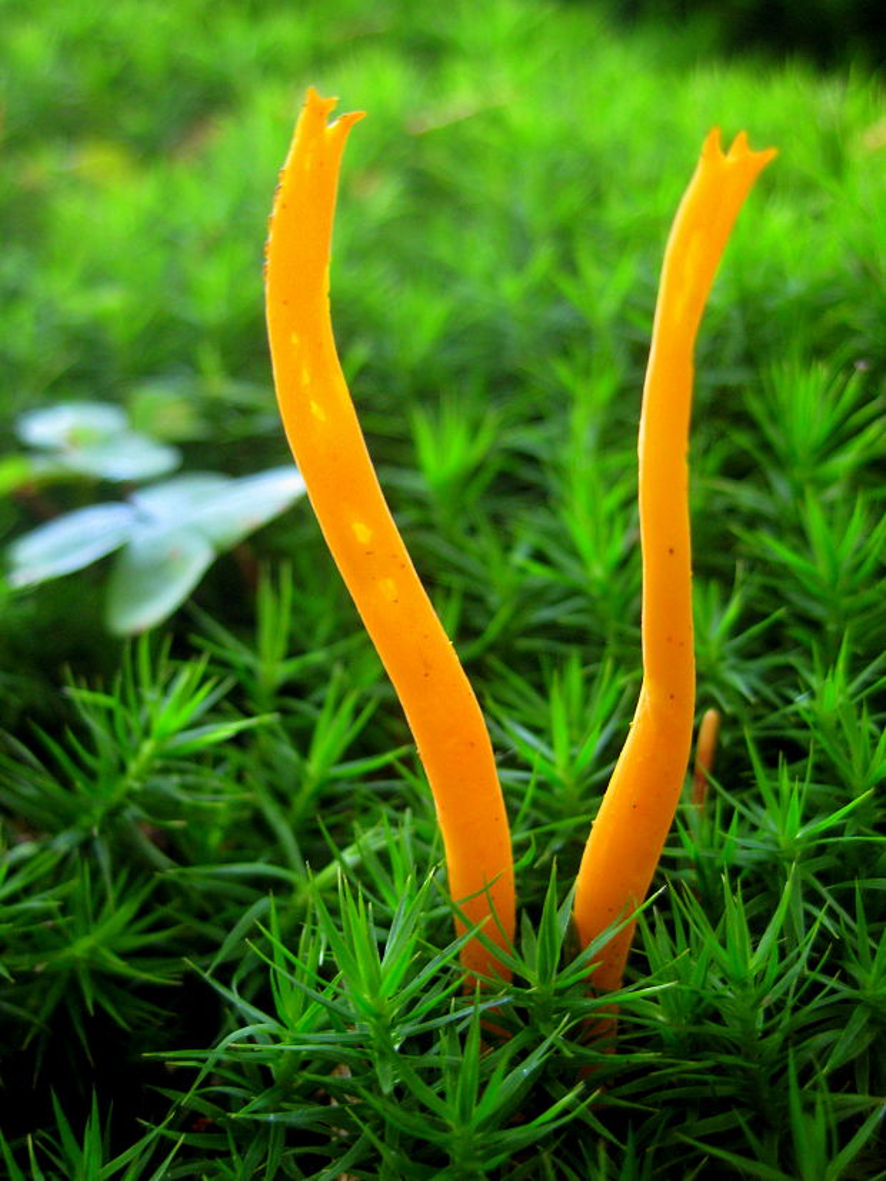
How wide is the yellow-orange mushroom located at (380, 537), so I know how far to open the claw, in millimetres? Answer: 4 mm.
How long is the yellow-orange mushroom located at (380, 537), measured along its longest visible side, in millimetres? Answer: 60 mm.
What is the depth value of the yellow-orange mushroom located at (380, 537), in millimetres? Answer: 107 mm.
